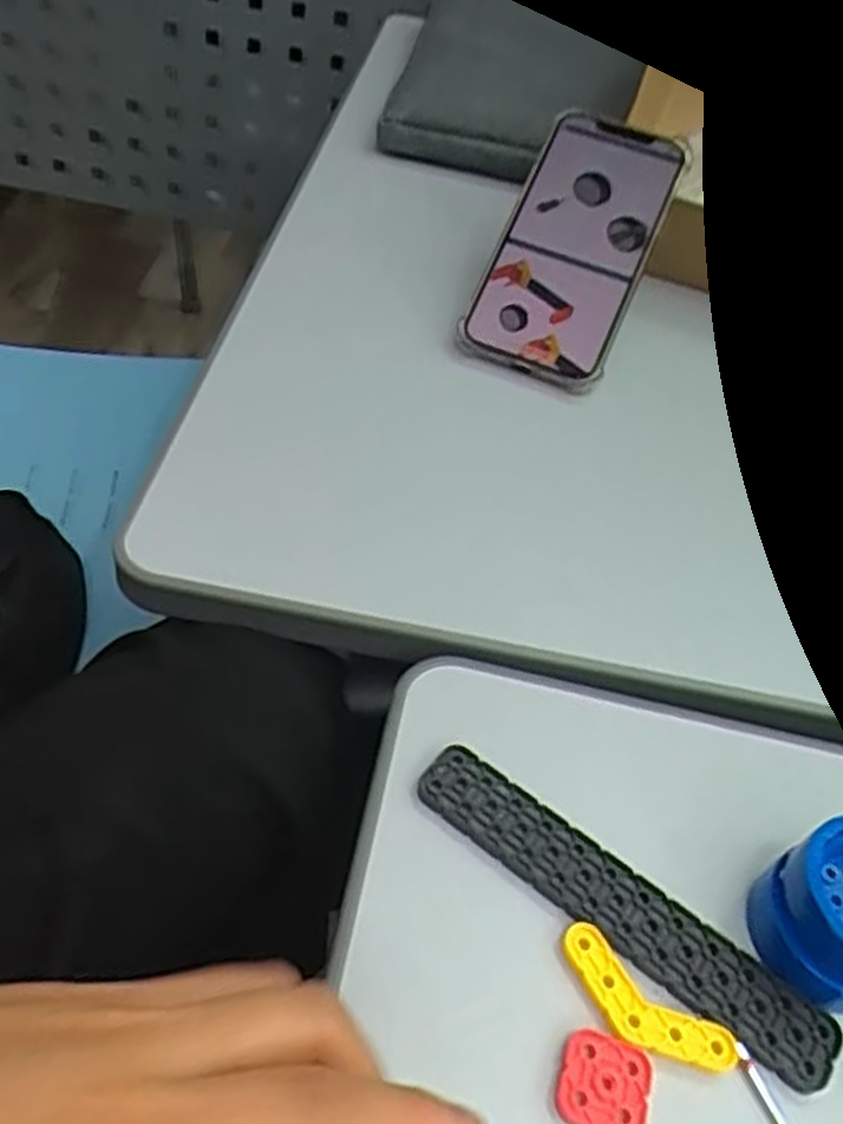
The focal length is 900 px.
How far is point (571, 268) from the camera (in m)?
0.505
